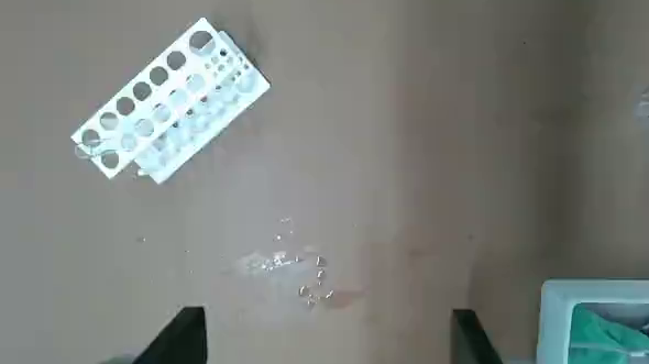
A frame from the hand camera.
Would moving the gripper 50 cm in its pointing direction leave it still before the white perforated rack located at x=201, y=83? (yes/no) no
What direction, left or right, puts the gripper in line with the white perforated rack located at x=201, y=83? My answer: left.
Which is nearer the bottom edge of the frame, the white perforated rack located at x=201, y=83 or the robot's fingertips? The robot's fingertips are nearer the bottom of the frame than the white perforated rack located at x=201, y=83.
